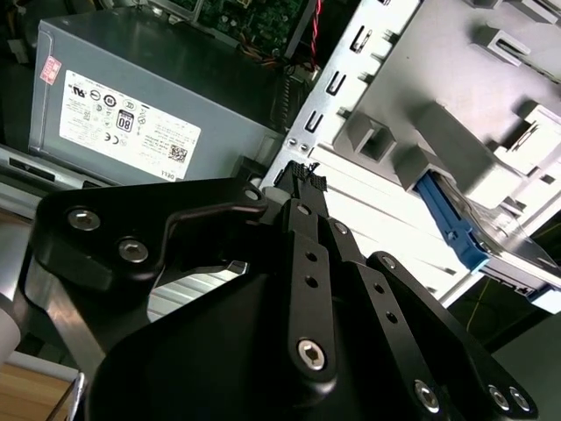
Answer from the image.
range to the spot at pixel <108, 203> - 8.1cm
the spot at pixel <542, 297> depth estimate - 26.3cm
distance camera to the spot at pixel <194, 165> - 21.3cm
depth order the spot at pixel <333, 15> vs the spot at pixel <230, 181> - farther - the spot at pixel <333, 15>
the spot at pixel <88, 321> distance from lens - 6.5cm
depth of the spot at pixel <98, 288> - 6.8cm
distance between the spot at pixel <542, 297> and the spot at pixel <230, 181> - 27.4cm
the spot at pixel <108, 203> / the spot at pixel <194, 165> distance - 13.6cm
